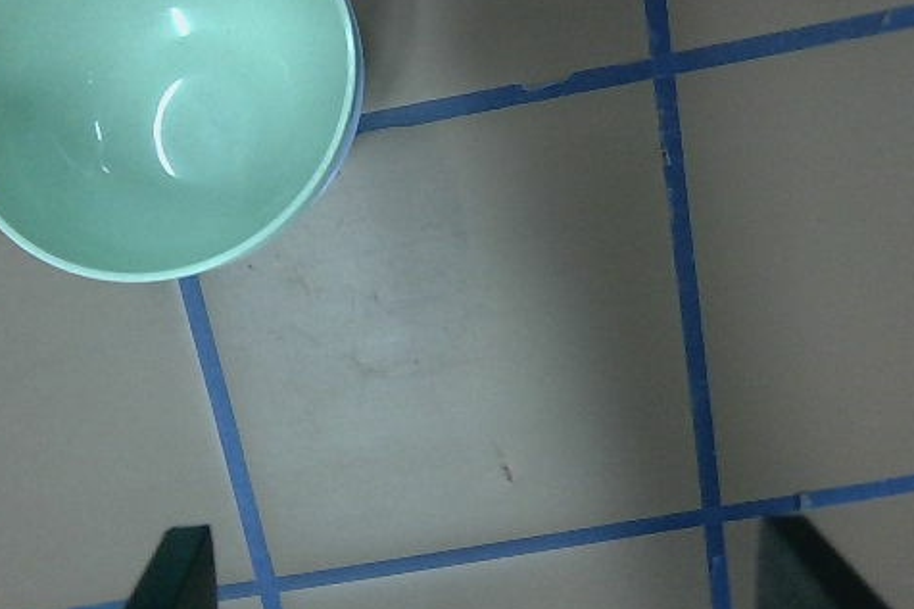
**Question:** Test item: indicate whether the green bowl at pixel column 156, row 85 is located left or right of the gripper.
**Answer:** Left.

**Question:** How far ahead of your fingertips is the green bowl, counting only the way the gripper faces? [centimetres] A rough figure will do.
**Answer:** Approximately 25 centimetres.

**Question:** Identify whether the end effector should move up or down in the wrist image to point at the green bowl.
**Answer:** Up.

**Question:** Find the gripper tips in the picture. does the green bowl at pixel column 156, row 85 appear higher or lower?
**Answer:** Higher.

